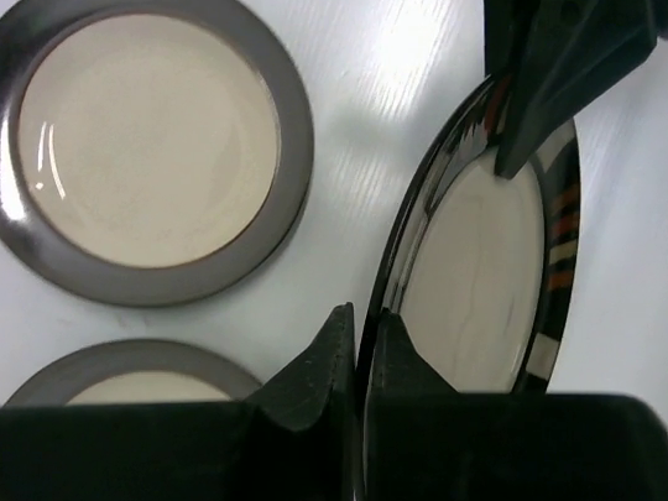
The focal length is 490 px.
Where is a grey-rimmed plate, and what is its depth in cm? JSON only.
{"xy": [87, 368], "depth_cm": 33.0}
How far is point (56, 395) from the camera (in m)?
0.329
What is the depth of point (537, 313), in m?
0.297
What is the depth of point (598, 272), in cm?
37.9
